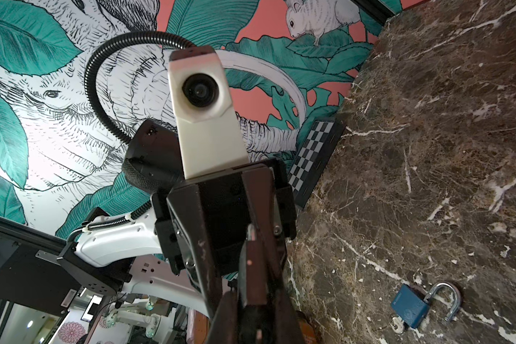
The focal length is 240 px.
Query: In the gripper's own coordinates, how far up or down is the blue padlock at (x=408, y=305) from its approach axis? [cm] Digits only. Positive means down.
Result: 20.4
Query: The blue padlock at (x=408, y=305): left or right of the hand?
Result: right
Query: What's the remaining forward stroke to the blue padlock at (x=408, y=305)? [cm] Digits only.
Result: 14.0
